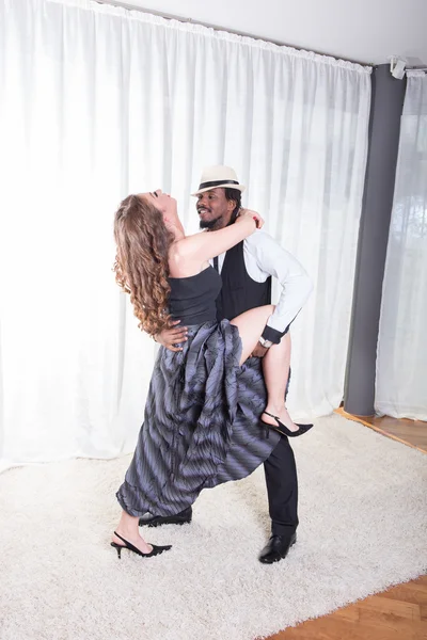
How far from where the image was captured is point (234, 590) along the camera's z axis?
7.29 feet

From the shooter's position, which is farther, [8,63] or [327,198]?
[327,198]

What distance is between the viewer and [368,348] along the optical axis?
4.18 metres

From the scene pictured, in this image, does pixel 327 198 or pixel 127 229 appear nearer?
pixel 127 229

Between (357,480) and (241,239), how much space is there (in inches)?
63.6

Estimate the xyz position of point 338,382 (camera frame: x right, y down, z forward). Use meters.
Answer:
(0.90, 0.45, 4.29)

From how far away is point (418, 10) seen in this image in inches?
115

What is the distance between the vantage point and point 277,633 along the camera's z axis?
6.62 feet

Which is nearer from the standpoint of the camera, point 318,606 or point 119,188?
point 318,606

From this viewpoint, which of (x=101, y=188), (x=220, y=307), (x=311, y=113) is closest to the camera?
(x=220, y=307)

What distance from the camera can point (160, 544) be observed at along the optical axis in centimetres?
252

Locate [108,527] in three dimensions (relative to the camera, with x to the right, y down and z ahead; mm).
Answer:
(-465, 918, 2641)

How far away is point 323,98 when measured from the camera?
3.85 m

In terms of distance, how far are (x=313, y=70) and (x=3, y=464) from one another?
2984 mm

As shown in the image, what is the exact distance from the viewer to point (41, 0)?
9.53ft

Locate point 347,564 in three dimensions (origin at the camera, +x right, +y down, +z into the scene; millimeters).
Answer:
(543, 993, 2420)

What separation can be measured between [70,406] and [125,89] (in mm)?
1750

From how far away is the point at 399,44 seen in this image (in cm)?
349

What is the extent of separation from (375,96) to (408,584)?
305 centimetres

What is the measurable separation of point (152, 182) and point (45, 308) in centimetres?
91

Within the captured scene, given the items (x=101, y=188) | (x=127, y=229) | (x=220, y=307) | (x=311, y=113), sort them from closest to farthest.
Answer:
(x=127, y=229) → (x=220, y=307) → (x=101, y=188) → (x=311, y=113)

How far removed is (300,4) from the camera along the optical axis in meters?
2.92

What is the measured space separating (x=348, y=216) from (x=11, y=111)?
88.8 inches
